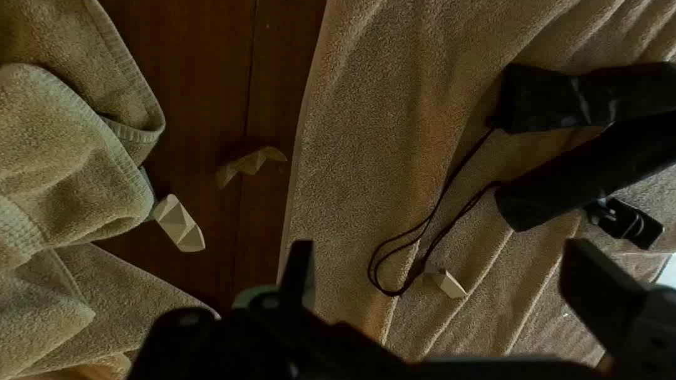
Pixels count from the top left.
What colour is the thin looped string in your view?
The looped string is black.
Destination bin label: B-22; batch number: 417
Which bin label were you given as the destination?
The destination bin label is B-22.
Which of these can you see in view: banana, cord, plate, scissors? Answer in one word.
Cord
Compare the depth of the surface at <351, 290> and the spread towel at pixel <382, 121>; which is closer to the camera?
The spread towel at pixel <382, 121>
distance from camera to the black pouch at pixel <614, 135>?
54.9 centimeters
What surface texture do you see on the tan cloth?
It has a fuzzy, looped terry texture.
